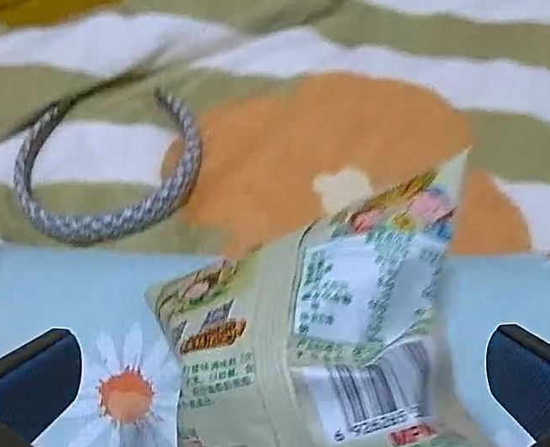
What is the depth value of the point at (229, 133)? (in cm) Roughly 50.0 centimeters.
Can you tell how far the pale green snack bag at (331, 347) is from the camera? (in cm) Looks like 13.9 centimeters.
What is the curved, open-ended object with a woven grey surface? A braided headband
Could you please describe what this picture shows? A pale green snack packet with a barcode lies between two dark gripper fingers on a light blue surface with a daisy print, while a grey braided headband rests behind it on a striped, patterned fabric.
